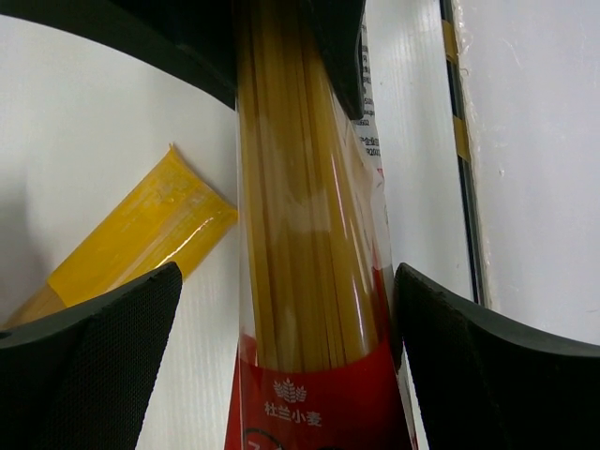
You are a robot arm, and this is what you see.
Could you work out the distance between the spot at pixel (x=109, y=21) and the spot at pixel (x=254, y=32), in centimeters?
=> 3.8 cm
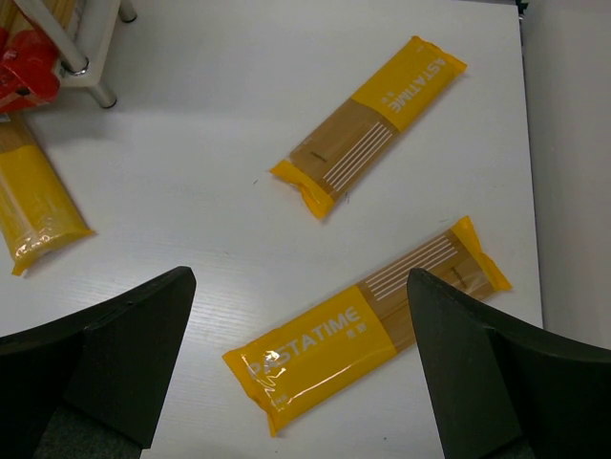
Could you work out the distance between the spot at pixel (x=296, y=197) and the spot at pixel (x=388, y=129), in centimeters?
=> 14.6 cm
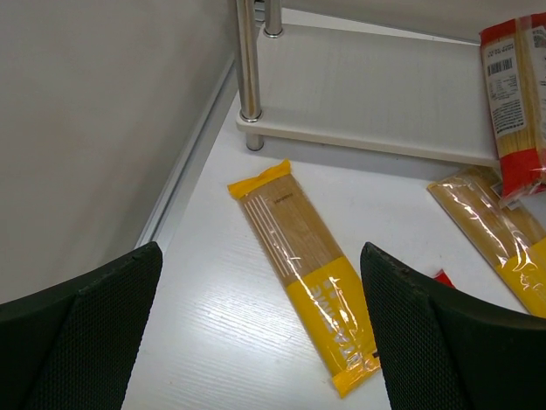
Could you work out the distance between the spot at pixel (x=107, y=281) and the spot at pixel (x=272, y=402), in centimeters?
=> 32.6 cm
